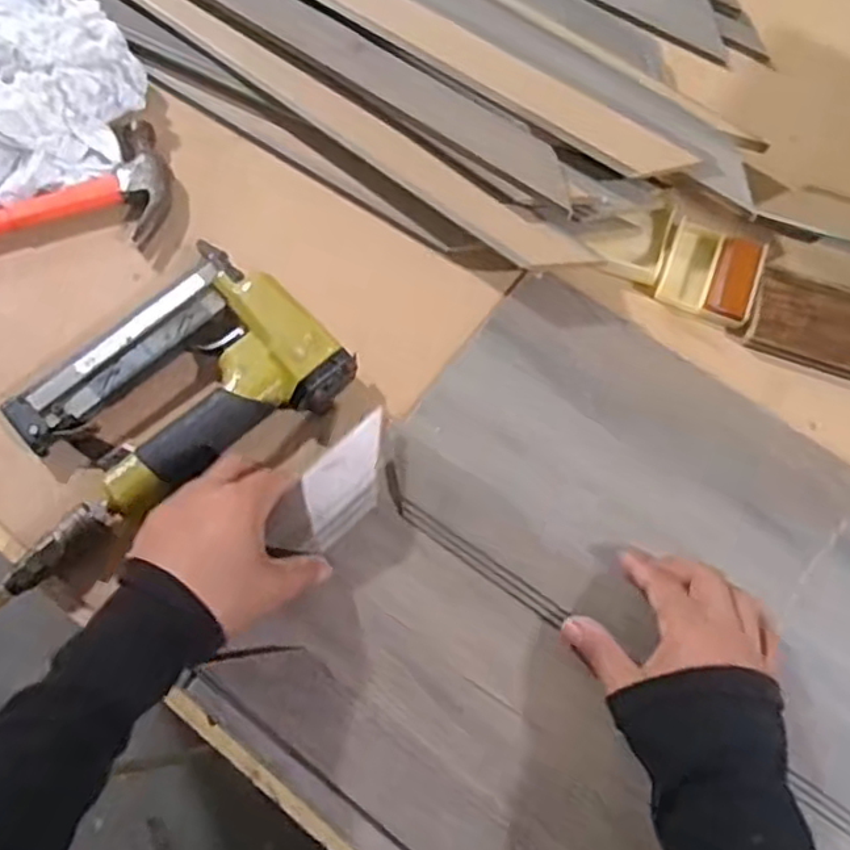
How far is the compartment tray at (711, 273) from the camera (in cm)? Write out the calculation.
Opposite edges: (660, 257), (759, 285)
Actual span ~ 7.7 cm
Span in pixels = sqrt((759 - 660)**2 + (285 - 257)**2) = 103 px
Focal length ~ 790 px
Distance = focal length * actual span / span in pixels = 790 * 7.7 / 103 = 59.1 cm
